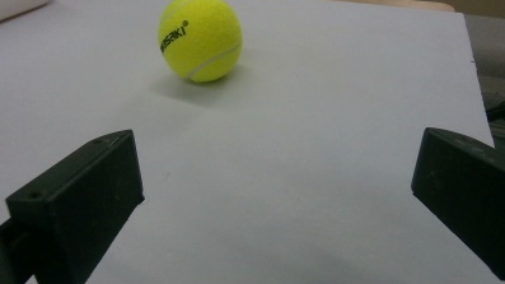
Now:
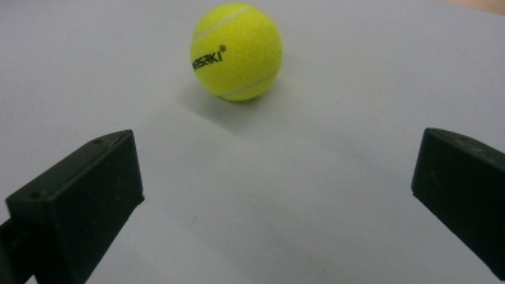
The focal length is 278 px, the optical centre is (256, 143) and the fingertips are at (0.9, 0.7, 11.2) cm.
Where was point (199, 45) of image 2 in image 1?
[165, 26]
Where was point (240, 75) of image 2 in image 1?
[203, 46]
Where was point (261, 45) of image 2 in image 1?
[219, 19]
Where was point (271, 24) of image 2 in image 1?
[228, 6]
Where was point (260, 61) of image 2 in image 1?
[220, 34]
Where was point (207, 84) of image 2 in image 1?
[175, 64]
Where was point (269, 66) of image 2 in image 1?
[229, 40]
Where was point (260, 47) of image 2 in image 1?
[218, 21]
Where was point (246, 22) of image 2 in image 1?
[204, 1]
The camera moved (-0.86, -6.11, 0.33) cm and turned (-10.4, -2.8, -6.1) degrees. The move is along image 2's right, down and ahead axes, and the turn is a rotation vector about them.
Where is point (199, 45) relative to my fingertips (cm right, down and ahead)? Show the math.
Same point in image 1: (165, 26)
Lens distortion: small
Without the rotation = (165, 26) rotated by (10.4, 2.8, 6.1) degrees = (188, -46)
Parallax in y = -46 - 45 = -91 px
Pixels from centre = -46 - 143 = -189 px
Depth = (focal length * move down - pixels from centre * move ahead) / parallax = (278 * (-6.11) - (-189) * 0.33) / (-91) = (-1698.58 - (-62.37)) / (-91) = -1636.21 / (-91) = 18.0 cm
Right of the camera = (x - centre x) * depth / focal length = (199 - 256) * 18.0 / 278 = -3.7 cm
Down from the camera = (y - centre y) * depth / focal length = (45 - 143) * 18.0 / 278 = -6.3 cm
From the fingertips = (right, down, depth) - fingertips = (-3.7, -6.3, 18.0) - (0.9, 0.7, 11.2) = (-4.6, -7.0, 6.8) cm
Is that point where the fingertips would close? no
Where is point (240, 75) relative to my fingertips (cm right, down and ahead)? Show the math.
Same point in image 1: (203, 46)
Lens distortion: small
Without the rotation = (203, 46) rotated by (10.4, 2.8, 6.1) degrees = (227, -19)
Parallax in y = -19 - 75 = -94 px
Pixels from centre = -19 - 143 = -162 px
Depth = (focal length * move down - pixels from centre * move ahead) / parallax = (278 * (-6.11) - (-162) * 0.33) / (-94) = (-1698.58 - (-53.46)) / (-94) = -1645.12 / (-94) = 17.5 cm
Right of the camera = (x - centre x) * depth / focal length = (240 - 256) * 17.5 / 278 = -1.0 cm
Down from the camera = (y - centre y) * depth / focal length = (75 - 143) * 17.5 / 278 = -4.3 cm
From the fingertips = (right, down, depth) - fingertips = (-1.0, -4.3, 17.5) - (0.9, 0.7, 11.2) = (-1.9, -5.0, 6.3) cm
Is that point where the fingertips would close? no
